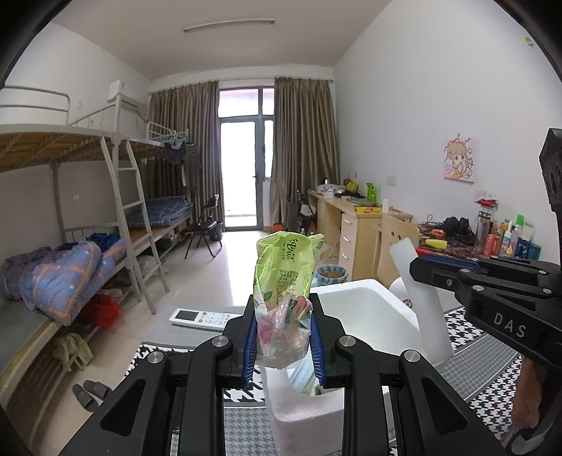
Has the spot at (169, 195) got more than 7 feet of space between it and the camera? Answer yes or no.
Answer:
yes
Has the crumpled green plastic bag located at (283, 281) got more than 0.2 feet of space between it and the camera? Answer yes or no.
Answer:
yes
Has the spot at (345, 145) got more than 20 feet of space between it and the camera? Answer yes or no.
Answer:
no
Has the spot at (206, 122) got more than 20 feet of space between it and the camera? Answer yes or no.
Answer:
no
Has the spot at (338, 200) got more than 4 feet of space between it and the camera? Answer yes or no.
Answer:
yes
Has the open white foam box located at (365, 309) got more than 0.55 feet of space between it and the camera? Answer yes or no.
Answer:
yes
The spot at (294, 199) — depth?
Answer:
11.3 feet
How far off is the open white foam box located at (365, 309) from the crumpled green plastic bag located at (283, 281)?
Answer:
0.7 feet
